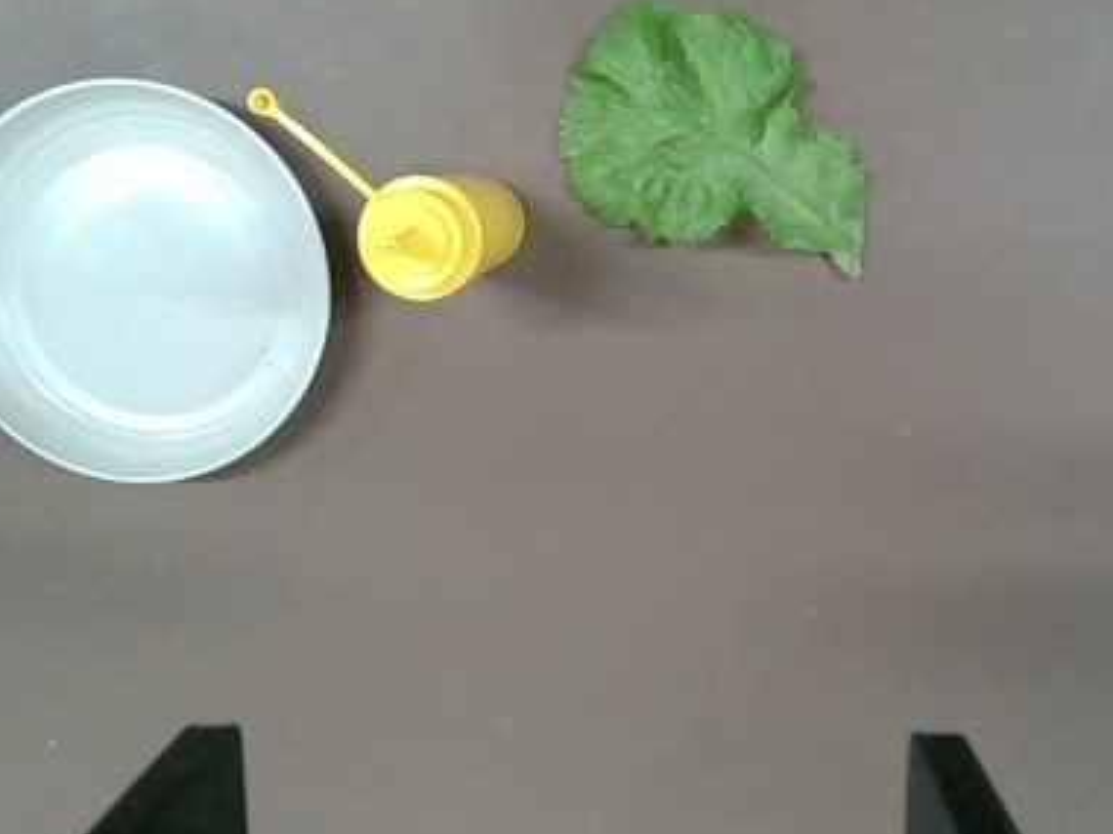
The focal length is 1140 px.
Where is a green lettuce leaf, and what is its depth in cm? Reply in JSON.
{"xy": [689, 136], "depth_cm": 55.1}
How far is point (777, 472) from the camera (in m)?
0.584
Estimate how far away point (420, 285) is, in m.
0.426
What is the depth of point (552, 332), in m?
0.577
